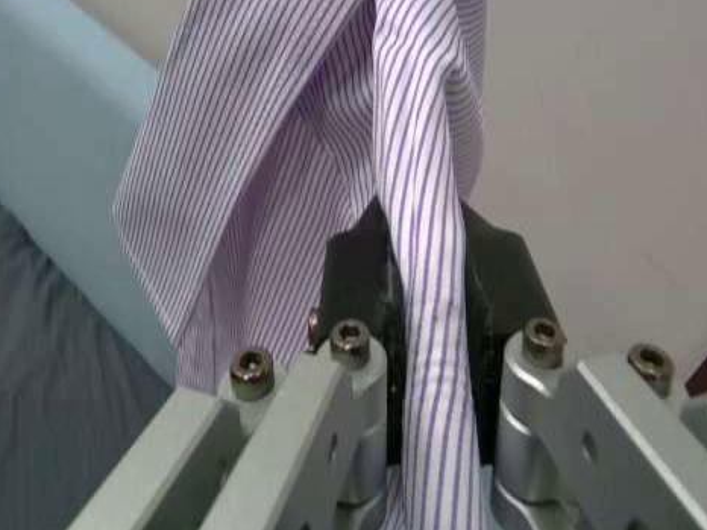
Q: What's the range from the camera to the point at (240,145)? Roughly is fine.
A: 16 cm.
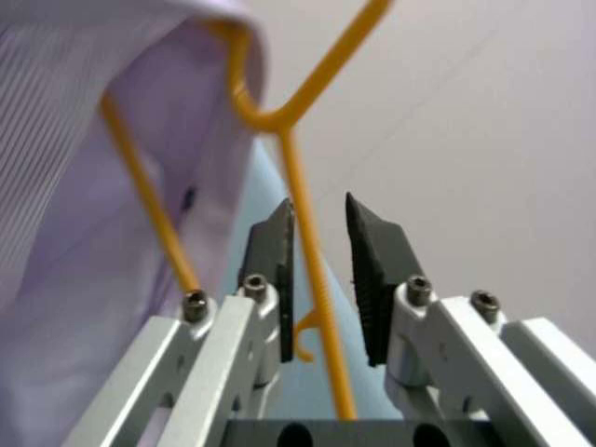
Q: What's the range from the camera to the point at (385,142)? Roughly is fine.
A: 67 cm.
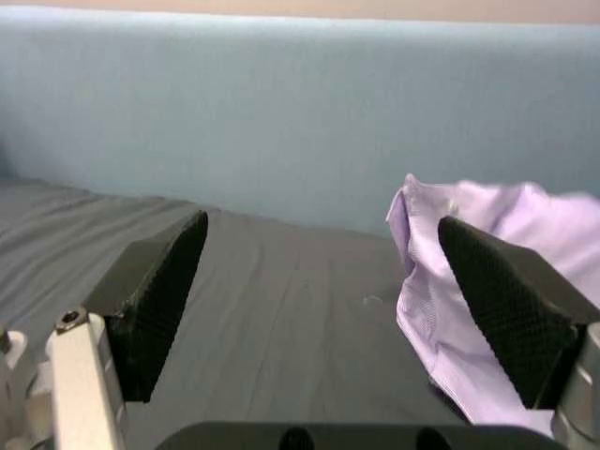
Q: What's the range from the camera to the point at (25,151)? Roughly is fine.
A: 79 cm.
